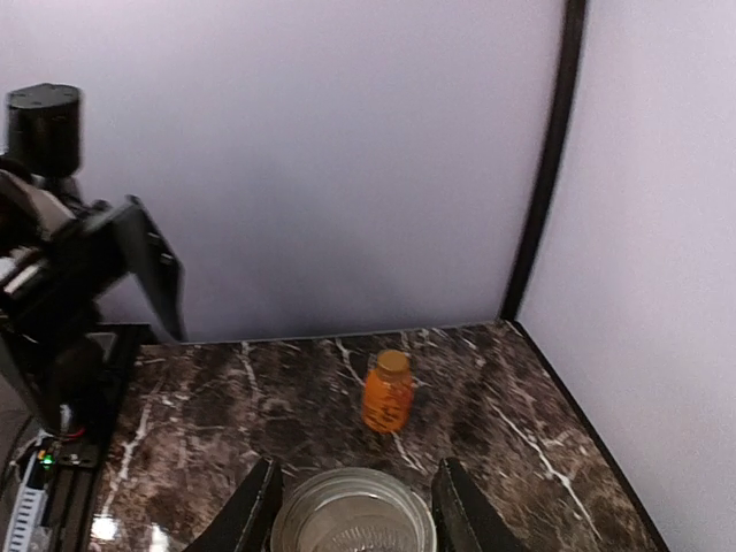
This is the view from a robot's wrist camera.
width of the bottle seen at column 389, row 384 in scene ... 61 millimeters
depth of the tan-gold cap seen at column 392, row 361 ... 474 millimeters
